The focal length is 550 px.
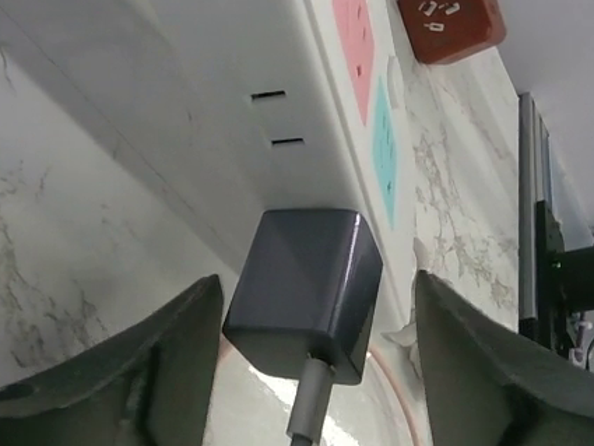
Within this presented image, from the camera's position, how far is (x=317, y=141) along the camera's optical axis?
0.116 metres

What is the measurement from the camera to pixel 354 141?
11.8 centimetres

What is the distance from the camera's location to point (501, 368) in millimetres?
83

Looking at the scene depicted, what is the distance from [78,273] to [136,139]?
0.048 m

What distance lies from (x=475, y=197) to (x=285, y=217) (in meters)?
0.331

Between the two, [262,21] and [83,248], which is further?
[83,248]

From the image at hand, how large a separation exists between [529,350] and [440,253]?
25.7 centimetres

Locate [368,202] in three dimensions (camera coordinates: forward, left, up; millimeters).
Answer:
(131, -17, 5)

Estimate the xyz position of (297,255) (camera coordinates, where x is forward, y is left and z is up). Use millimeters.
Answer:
(126, 0, -7)

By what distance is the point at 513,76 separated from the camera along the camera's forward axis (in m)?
0.728

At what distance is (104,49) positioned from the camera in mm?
170

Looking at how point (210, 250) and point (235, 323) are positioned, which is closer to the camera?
point (235, 323)

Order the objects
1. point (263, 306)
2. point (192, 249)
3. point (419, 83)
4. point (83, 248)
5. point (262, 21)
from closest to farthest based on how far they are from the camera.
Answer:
point (262, 21) → point (263, 306) → point (83, 248) → point (192, 249) → point (419, 83)

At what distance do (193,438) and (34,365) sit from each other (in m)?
0.044

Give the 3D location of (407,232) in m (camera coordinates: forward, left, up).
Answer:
(0.177, -0.036, -0.003)

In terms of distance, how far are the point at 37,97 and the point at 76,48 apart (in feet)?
0.074

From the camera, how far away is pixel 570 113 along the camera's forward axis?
2.450 feet

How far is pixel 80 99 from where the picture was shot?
15.8cm

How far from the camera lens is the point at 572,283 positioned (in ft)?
1.673

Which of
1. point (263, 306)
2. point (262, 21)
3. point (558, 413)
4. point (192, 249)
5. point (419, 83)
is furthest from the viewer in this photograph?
point (419, 83)

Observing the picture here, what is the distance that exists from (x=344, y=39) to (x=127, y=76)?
0.287 feet

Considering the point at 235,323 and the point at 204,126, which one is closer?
the point at 235,323

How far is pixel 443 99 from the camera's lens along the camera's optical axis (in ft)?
1.389
